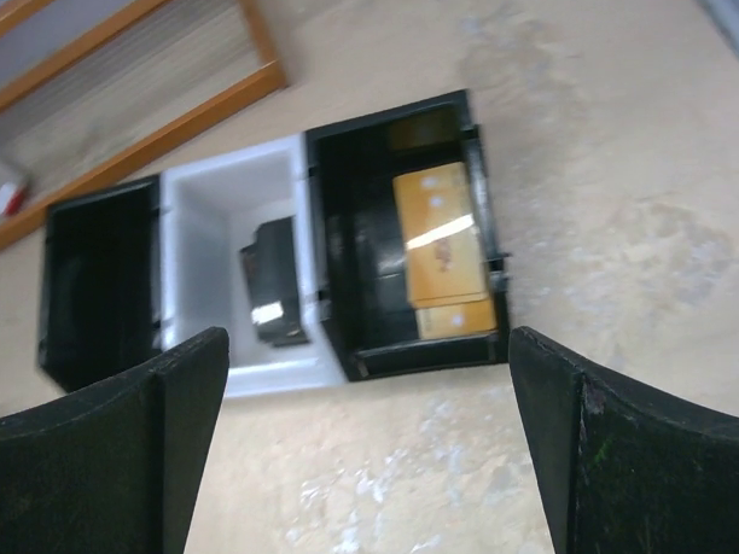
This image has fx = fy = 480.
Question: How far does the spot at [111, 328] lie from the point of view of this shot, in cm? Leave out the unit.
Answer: 43.6

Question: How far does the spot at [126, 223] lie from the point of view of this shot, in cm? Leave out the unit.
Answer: 43.8

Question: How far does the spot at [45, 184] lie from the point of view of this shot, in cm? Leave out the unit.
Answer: 51.9

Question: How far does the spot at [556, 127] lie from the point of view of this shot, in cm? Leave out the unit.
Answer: 37.5

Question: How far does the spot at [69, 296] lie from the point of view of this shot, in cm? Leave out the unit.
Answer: 40.1

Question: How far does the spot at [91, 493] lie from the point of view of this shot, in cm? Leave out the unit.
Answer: 7.6

